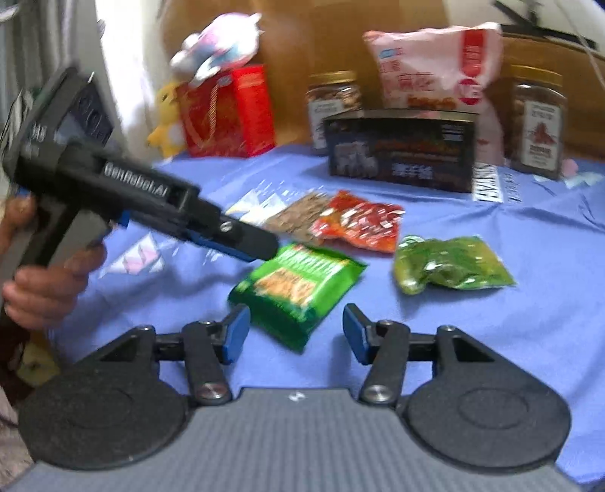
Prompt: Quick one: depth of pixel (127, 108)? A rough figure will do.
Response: It's roughly 75 cm from the lens.

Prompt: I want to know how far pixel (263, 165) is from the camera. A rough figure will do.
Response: It's about 48 cm away.

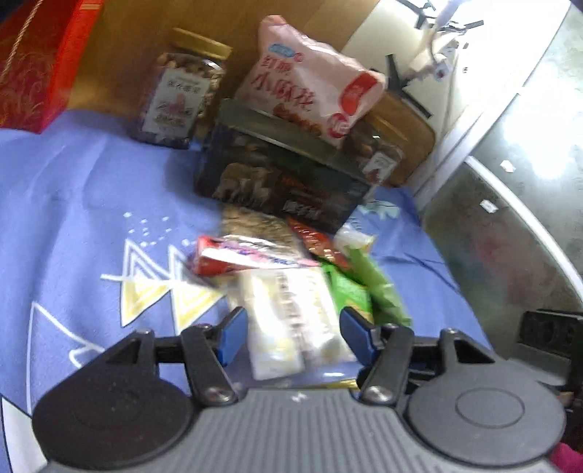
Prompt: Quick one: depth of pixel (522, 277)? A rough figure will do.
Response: It's roughly 47 cm from the lens.

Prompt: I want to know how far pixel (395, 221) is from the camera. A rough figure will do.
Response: It's about 52 cm away.

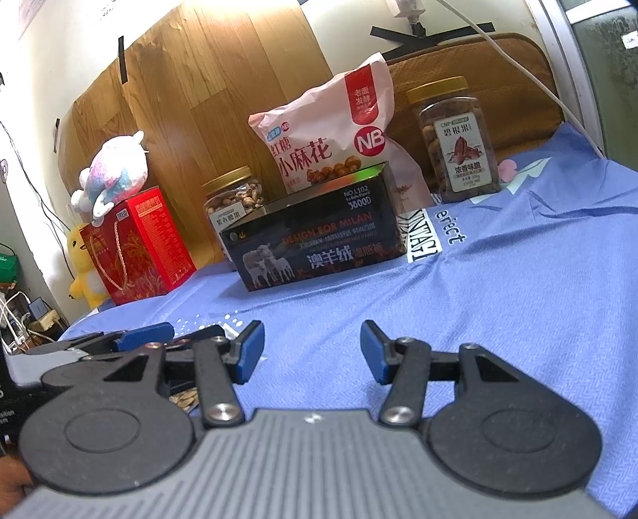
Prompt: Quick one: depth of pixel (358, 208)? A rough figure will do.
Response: It's roughly 28 cm from the lens.

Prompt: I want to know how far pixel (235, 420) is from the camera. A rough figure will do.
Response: It's about 5 cm away.

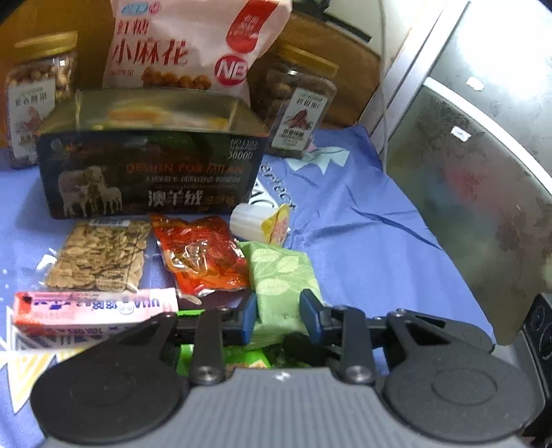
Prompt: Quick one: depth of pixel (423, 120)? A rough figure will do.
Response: It's roughly 46 cm from the lens.

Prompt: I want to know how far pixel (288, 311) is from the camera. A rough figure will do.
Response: It's about 15 cm away.

